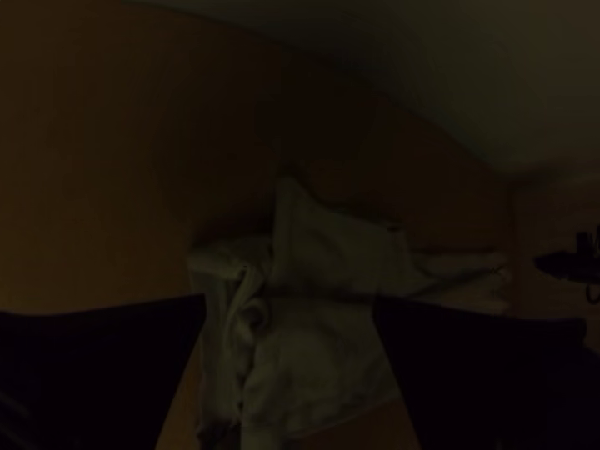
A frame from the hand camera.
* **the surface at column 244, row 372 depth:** 19.8 centimeters
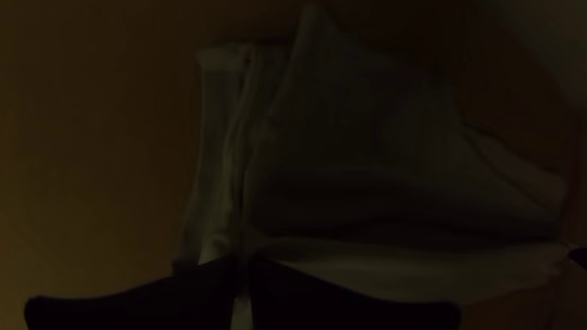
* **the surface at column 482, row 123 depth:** 29.6 centimeters
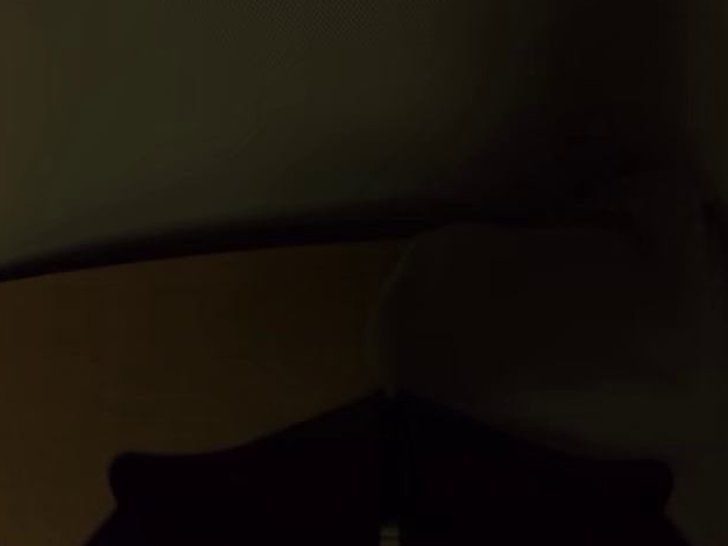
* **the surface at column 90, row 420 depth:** 12.7 centimeters
